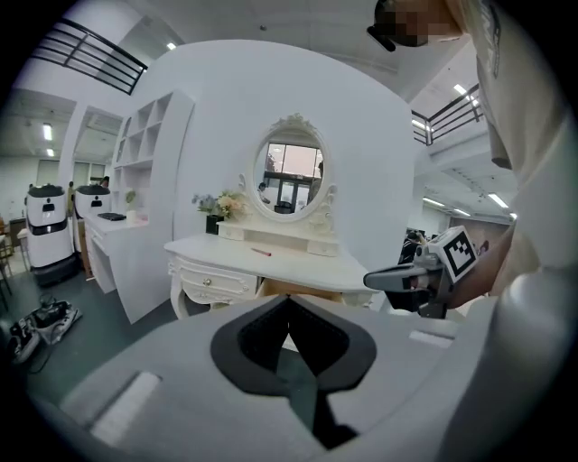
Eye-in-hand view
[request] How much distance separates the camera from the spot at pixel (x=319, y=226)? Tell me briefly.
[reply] I'd say 85.2 centimetres.
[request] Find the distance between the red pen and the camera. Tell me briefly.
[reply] Depth: 67.2 centimetres.
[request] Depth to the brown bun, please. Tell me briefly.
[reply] I can't spot any brown bun.
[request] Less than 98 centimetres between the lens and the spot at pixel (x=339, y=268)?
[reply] Yes.
